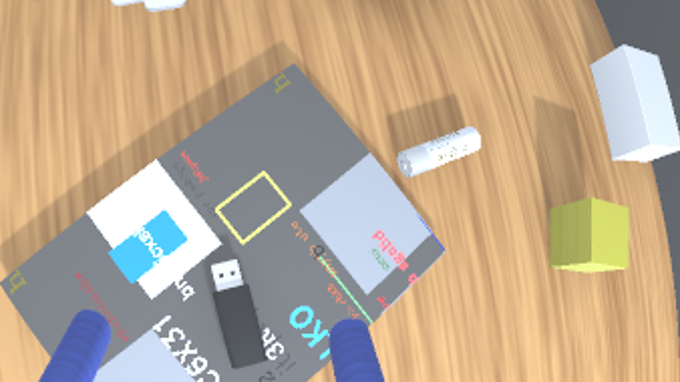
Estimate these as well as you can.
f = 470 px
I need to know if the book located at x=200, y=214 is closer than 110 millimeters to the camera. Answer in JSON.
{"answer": false}
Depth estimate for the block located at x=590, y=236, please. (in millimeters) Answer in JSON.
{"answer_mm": 242}
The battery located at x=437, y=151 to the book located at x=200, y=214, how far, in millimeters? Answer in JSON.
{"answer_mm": 127}
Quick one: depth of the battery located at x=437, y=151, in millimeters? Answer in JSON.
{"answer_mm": 246}
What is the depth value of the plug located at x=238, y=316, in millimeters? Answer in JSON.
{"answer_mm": 194}
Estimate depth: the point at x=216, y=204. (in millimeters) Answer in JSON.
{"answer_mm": 210}
